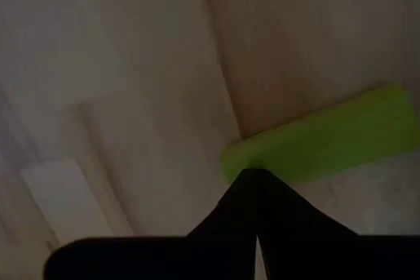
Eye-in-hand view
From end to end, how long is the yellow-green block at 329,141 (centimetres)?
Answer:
7.8 centimetres
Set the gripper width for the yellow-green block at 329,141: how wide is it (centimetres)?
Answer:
2.6 centimetres
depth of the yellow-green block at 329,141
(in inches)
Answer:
4.1 inches
